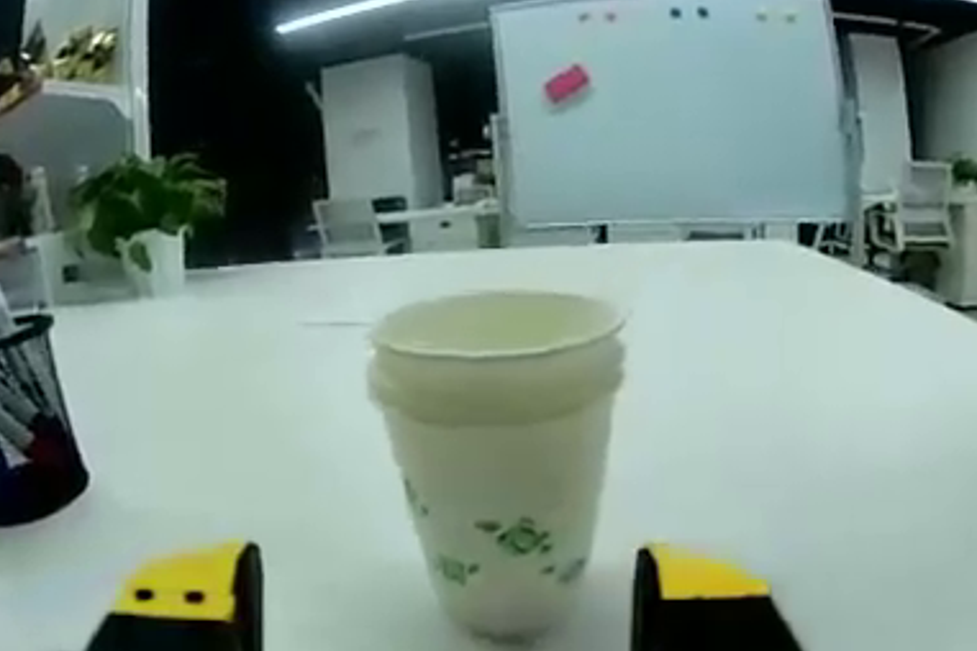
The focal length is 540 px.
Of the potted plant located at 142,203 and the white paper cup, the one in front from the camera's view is the white paper cup.
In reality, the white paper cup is 56mm wide.
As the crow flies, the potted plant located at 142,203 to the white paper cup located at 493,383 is 1063mm.
